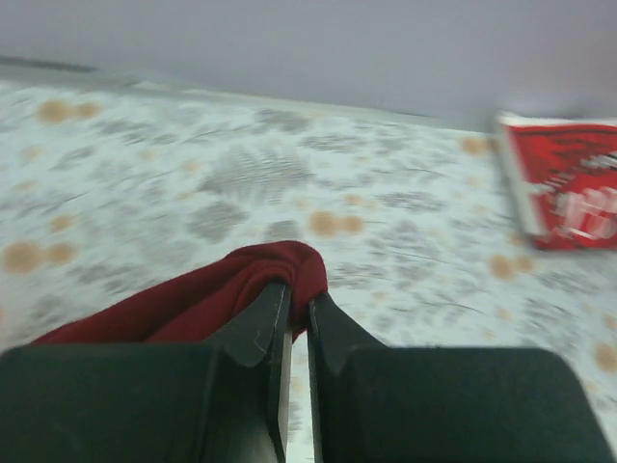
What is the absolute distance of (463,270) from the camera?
0.517 meters

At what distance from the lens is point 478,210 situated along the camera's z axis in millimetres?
558

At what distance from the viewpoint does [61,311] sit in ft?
1.344

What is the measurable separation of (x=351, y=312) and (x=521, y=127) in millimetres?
395

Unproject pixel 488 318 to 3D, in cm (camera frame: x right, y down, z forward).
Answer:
(24.9, 11.1, 49.8)

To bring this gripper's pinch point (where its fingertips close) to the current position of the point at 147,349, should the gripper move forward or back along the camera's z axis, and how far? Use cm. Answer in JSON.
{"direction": "back", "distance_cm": 11.6}

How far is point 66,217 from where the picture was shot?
44.7cm

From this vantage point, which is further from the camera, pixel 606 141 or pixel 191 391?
pixel 606 141

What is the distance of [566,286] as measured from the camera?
0.538 m

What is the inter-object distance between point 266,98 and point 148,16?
7.23 inches

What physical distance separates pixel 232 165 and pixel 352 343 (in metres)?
0.460

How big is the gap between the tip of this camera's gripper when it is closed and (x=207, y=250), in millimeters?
334

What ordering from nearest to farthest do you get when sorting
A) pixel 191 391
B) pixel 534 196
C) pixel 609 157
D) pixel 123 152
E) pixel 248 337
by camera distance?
pixel 191 391
pixel 248 337
pixel 123 152
pixel 534 196
pixel 609 157

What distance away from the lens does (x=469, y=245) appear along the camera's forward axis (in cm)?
53.4

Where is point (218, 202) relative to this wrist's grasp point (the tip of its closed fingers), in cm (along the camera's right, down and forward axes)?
(-10.5, -6.1, 34.0)

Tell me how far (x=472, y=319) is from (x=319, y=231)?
0.233m

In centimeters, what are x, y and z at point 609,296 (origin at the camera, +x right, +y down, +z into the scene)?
(45.1, 9.0, 54.5)

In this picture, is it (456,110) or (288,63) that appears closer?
(288,63)

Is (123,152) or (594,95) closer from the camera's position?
(123,152)

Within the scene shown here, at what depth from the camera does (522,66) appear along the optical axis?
538 millimetres

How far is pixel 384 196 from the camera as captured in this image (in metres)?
0.538

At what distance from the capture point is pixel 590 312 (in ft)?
1.737

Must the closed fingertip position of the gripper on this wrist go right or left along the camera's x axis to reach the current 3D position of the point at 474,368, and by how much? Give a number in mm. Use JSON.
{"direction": "right", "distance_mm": 16}

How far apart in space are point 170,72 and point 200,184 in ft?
0.618

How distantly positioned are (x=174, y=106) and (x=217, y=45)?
101 mm

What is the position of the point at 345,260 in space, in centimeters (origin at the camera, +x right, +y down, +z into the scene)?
(5.8, 3.4, 49.2)

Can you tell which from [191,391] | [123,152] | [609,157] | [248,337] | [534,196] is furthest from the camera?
[609,157]
